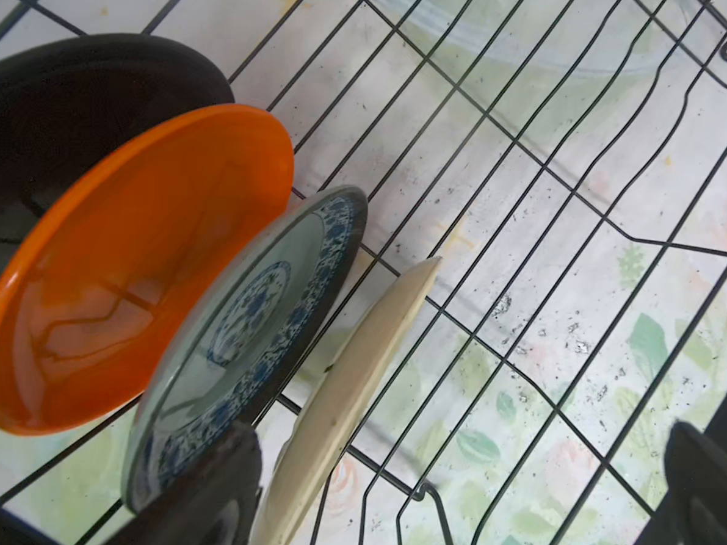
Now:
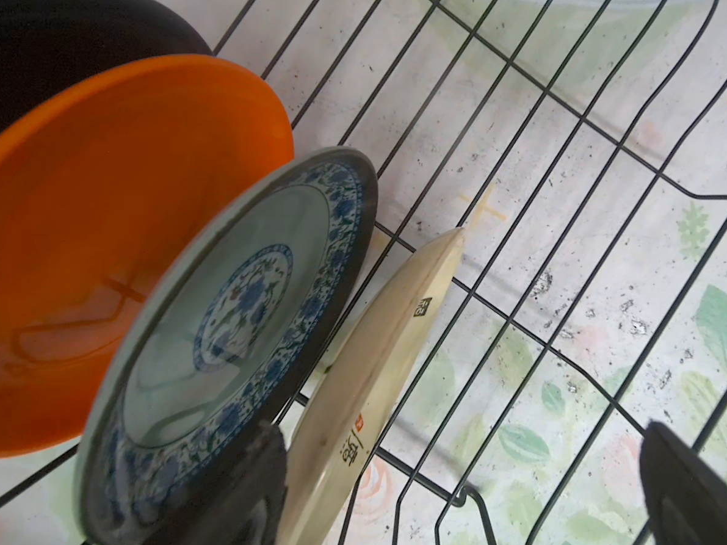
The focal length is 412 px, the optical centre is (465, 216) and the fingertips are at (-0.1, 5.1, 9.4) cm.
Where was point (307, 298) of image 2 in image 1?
[295, 307]
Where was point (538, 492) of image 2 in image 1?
[488, 490]
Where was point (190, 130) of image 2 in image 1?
[218, 163]
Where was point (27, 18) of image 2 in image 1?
[103, 71]
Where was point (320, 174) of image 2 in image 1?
[327, 206]
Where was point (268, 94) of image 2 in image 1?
[281, 133]
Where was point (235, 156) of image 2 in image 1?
[250, 186]
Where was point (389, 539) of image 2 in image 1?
[355, 531]
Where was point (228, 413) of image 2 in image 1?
[220, 408]
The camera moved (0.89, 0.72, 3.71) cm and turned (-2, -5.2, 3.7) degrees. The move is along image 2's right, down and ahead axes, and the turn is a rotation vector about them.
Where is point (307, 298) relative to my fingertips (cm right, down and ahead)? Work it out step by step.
Match in image 1: (295, 307)
Lens distortion: small
Without the rotation = (295, 307) rotated by (2, 5.2, -3.7) degrees = (344, 299)
Shift in x = 344 - 307 = 37 px
Pixels from centre = 344 - 465 = -121 px
Depth = (focal length * move right - pixels from centre * move ahead) / shift = (412 * 0.89 - (-121) * 3.71) / 37 = (366.68 - (-448.91)) / 37 = 815.59 / 37 = 22.0 cm
Right of the camera ~ -8.5 cm
Down from the camera ~ 4.1 cm
Offset = (right, down, depth) - fingertips = (-8.5, 4.1, 22.0) - (-0.1, 5.1, 9.4) = (-8.4, -1.0, 12.6) cm
Would closing now pinch that exact spot? no
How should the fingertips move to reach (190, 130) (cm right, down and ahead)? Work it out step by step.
Match in image 1: (218, 163)
Lens distortion: small
Without the rotation = (218, 163) rotated by (2, 5.2, -3.7) degrees = (262, 165)
Shift in x = 262 - 190 = 72 px
Pixels from centre = 262 - 465 = -203 px
Depth = (focal length * move right - pixels from centre * move ahead) / shift = (412 * 0.89 - (-203) * 3.71) / 72 = (366.68 - (-753.13)) / 72 = 1119.81 / 72 = 15.6 cm
Right of the camera ~ -10.4 cm
Down from the camera ~ -3.0 cm
Offset = (right, down, depth) - fingertips = (-10.4, -3.0, 15.6) - (-0.1, 5.1, 9.4) = (-10.3, -8.1, 6.2) cm
Would closing now pinch that exact spot? no
